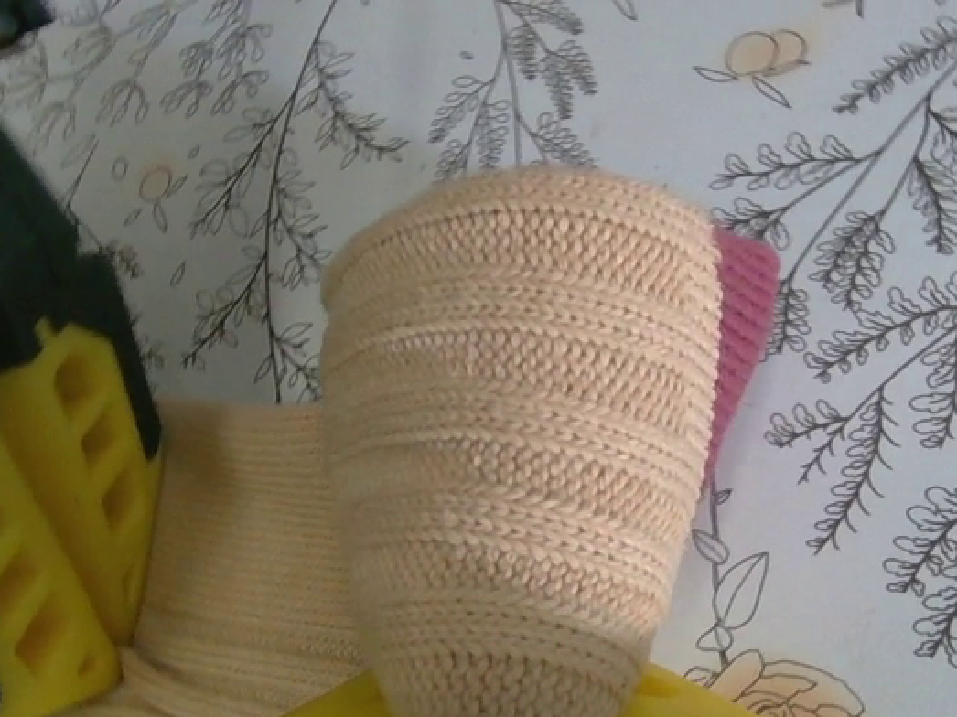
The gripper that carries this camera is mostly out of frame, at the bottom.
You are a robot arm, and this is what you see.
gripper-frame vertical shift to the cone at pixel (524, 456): Up by 4 cm.
